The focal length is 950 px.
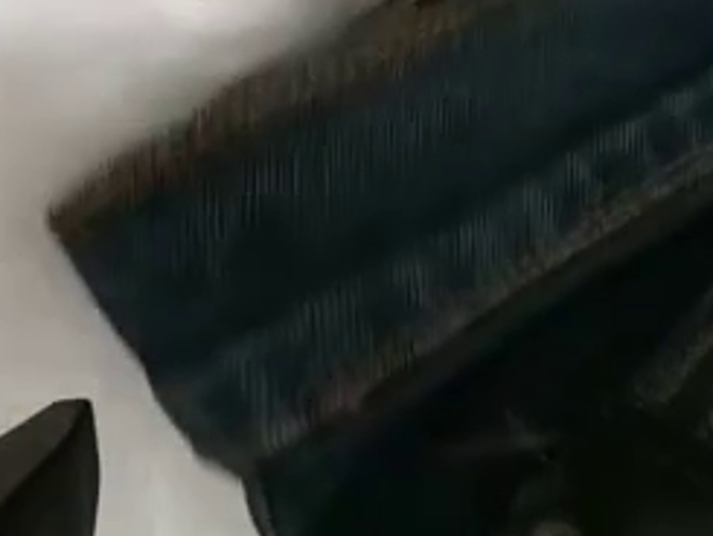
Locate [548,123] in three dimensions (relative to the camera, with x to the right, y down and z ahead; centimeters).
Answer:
(2.4, -1.9, 12.6)

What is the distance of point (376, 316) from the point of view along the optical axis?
12.1cm

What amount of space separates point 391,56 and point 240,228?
0.03 meters

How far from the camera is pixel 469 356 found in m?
0.13

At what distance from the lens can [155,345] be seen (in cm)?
11.9

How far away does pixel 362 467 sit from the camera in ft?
0.41

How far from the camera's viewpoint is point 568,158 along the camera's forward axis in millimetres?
126

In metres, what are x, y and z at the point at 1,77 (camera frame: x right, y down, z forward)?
(-0.043, -0.023, 0.110)

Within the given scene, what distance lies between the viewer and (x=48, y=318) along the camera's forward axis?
0.12 m

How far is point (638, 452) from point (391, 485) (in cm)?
3.9

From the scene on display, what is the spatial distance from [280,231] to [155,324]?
0.065 ft

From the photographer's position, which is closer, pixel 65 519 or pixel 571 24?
pixel 65 519

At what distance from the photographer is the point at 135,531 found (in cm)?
13.9

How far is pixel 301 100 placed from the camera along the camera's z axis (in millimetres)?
119

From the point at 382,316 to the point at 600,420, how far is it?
0.03m

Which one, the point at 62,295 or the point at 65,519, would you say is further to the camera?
the point at 62,295

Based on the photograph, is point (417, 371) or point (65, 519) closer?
point (65, 519)

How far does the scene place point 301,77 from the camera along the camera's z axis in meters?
0.12

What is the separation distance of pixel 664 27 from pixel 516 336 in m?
0.04

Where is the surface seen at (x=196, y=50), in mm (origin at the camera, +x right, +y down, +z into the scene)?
(-21, -28, 119)
